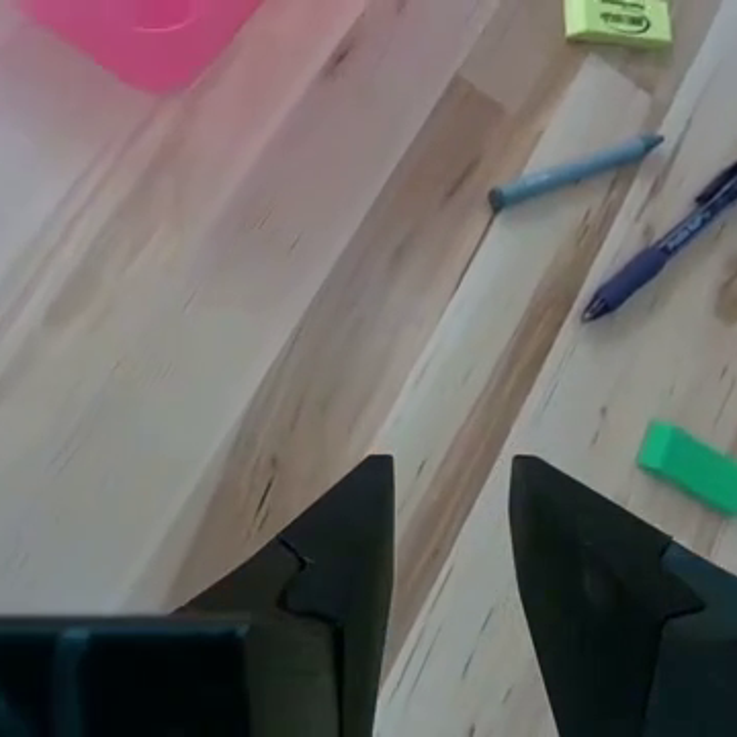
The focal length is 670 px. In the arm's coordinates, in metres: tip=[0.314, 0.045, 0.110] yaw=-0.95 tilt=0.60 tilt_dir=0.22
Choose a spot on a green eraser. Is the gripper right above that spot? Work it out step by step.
Green eraser: pixel (699, 469)
Going straight down, the gripper lands at: (336, 499)
Offset right in the picture ~ 0.146 m
Offset up in the picture ~ 0.013 m
Picture right, in the arm's axes = (cos(yaw), sin(yaw)) = (cos(-0.95), sin(-0.95)) = (0.582, -0.813)
Picture up, in the arm's axes = (-sin(yaw), cos(yaw)) = (0.813, 0.582)
Move = offset right * picture right + offset up * picture up = 0.146 * (0.582, -0.813) + 0.013 * (0.813, 0.582) = (0.096, -0.111) m
Target = tip + move = (0.314, 0.045) + (0.096, -0.111) = (0.410, -0.066) m
Length of the move = sqrt(0.096**2 + (-0.111)**2) = 0.147 m
Lined up (within 0.02 m)? 0.147 >= 0.02, so no
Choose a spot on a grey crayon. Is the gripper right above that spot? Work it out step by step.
Grey crayon: pixel (576, 172)
Going straight down, the gripper lands at: (336, 499)
Offset right in the picture ~ 0.097 m
Offset up in the picture ~ 0.134 m
Picture right, in the arm's axes = (cos(yaw), sin(yaw)) = (cos(-0.95), sin(-0.95)) = (0.582, -0.813)
Picture up, in the arm's axes = (-sin(yaw), cos(yaw)) = (0.813, 0.582)
Move = offset right * picture right + offset up * picture up = 0.097 * (0.582, -0.813) + 0.134 * (0.813, 0.582) = (0.165, -0.001) m
Target = tip + move = (0.314, 0.045) + (0.165, -0.001) = (0.479, 0.044) m
Length of the move = sqrt(0.165**2 + (-0.001)**2) = 0.165 m
Lined up (within 0.02 m)? 0.165 >= 0.02, so no
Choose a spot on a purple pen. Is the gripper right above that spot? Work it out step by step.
Purple pen: pixel (682, 234)
Going straight down, the gripper lands at: (336, 499)
Offset right in the picture ~ 0.142 m
Offset up in the picture ~ 0.110 m
Picture right, in the arm's axes = (cos(yaw), sin(yaw)) = (cos(-0.95), sin(-0.95)) = (0.582, -0.813)
Picture up, in the arm's axes = (-sin(yaw), cos(yaw)) = (0.813, 0.582)
Move = offset right * picture right + offset up * picture up = 0.142 * (0.582, -0.813) + 0.110 * (0.813, 0.582) = (0.172, -0.051) m
Target = tip + move = (0.314, 0.045) + (0.172, -0.051) = (0.486, -0.006) m
Length of the move = sqrt(0.172**2 + (-0.051)**2) = 0.179 m
Lined up (within 0.02 m)? 0.179 >= 0.02, so no
